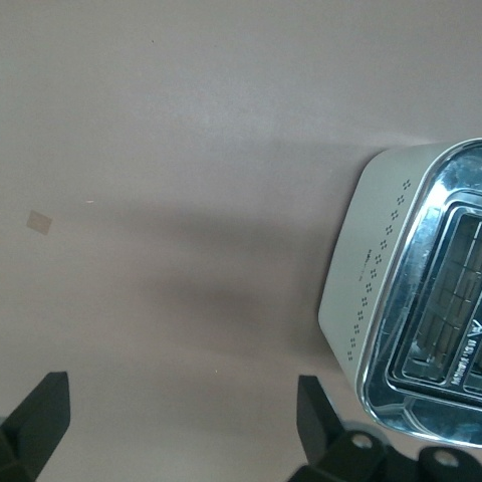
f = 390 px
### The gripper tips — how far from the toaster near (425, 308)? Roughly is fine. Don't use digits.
twenty-two centimetres

